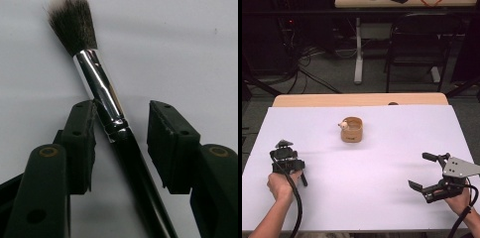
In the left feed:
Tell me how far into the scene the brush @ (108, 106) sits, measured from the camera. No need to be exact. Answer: 10 cm
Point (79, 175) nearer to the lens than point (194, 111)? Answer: yes
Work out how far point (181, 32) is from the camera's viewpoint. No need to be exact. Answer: 12 cm
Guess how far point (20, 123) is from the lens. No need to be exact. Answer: 10 cm
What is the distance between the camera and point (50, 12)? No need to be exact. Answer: 10 cm
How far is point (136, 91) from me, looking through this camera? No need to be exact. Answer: 11 cm
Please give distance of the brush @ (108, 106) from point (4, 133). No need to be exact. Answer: 5 cm
